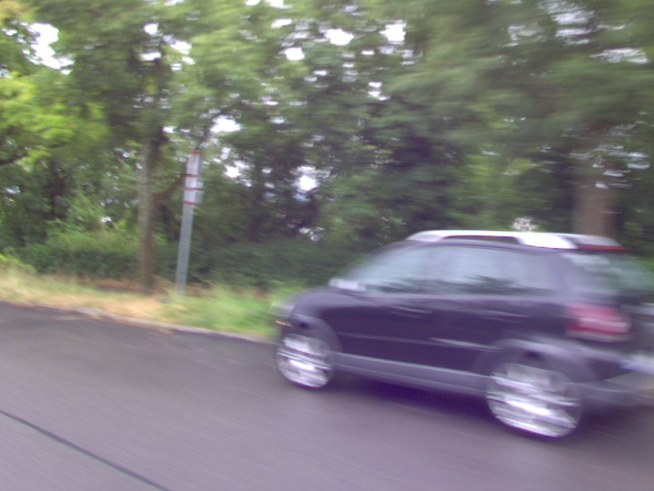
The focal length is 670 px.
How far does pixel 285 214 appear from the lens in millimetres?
16895

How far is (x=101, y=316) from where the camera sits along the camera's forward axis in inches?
504

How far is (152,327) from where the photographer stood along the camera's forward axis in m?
11.5

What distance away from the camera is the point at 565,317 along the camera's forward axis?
4.75 metres

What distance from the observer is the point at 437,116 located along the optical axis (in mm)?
12705

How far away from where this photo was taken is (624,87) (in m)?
6.70

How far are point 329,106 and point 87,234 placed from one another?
58.4ft

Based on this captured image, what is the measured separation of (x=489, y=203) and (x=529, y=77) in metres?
6.86

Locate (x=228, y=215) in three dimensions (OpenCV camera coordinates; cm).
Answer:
(-276, -82, 1899)

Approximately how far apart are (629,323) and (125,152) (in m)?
13.5

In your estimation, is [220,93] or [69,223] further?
[69,223]

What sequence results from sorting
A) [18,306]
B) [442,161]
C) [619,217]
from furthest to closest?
[18,306]
[442,161]
[619,217]

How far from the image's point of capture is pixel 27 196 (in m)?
25.6

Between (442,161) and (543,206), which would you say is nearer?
(543,206)

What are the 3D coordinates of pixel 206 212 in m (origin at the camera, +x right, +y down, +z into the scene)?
(-3.64, -0.99, 20.57)

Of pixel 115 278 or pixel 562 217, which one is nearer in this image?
pixel 562 217

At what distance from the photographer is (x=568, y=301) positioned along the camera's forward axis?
4797 mm

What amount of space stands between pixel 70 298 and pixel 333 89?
24.3ft

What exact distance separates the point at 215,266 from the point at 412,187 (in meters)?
7.76

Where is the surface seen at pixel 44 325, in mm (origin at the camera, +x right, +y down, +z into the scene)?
(-5103, 1391, 12470)

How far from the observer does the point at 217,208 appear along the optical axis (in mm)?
16848

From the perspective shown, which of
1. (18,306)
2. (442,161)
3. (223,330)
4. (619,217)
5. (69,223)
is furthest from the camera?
(69,223)

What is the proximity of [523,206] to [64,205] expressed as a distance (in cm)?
2055
